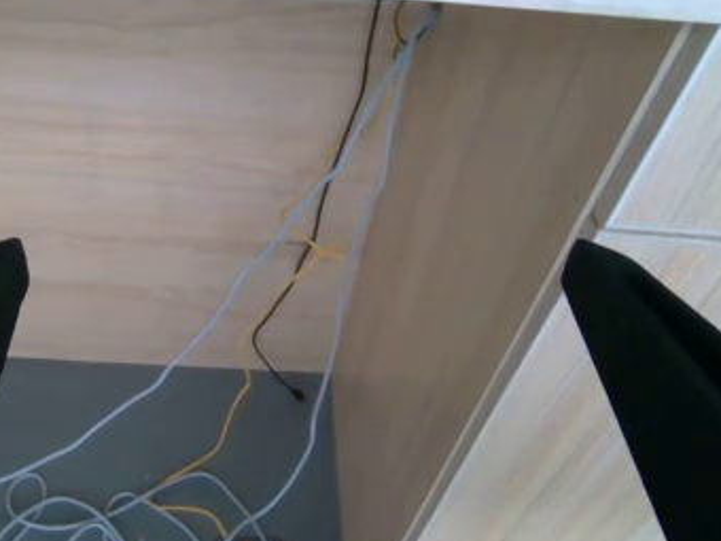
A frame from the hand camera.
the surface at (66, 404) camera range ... 121 cm
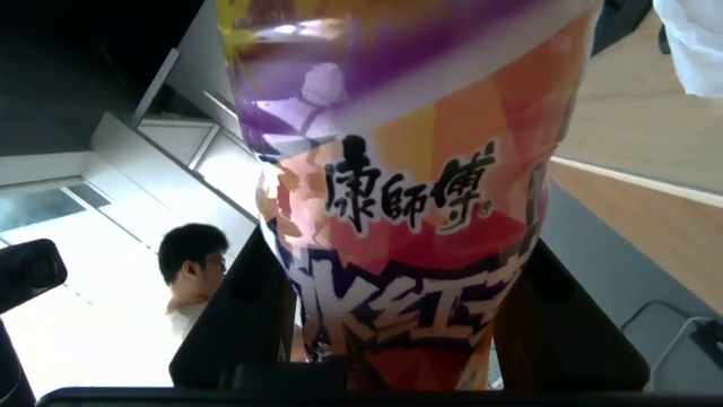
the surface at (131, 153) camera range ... 260 cm
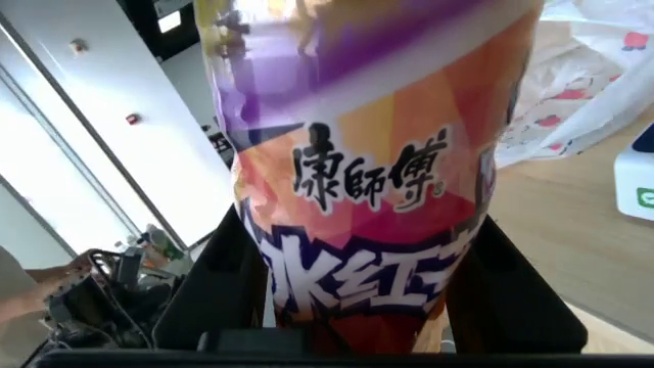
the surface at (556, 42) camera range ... 52 cm
